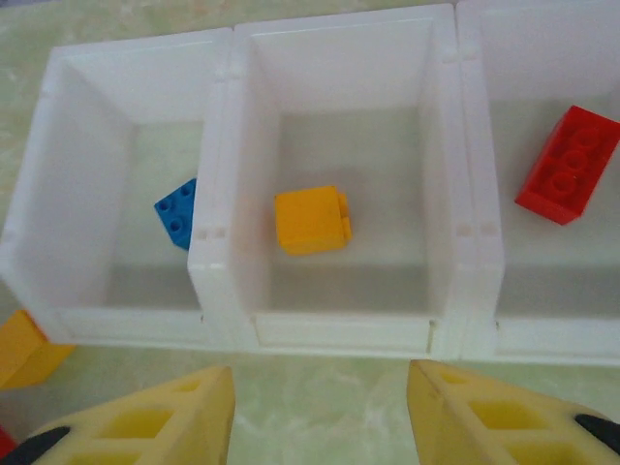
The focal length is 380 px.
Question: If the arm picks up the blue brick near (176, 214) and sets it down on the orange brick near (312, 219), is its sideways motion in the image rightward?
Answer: Yes.

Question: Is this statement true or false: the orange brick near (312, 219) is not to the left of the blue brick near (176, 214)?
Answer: True.

